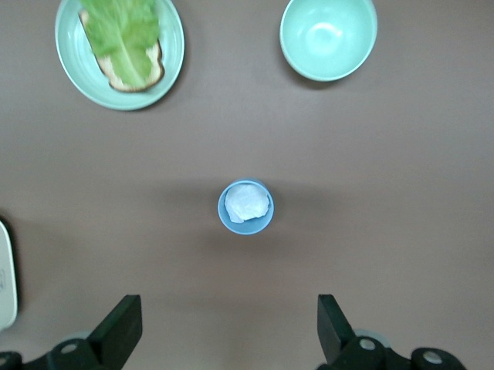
Work out how far left or right the white-filled blue cup is from the claw. (in millimeters) Use signs: + is right.
13
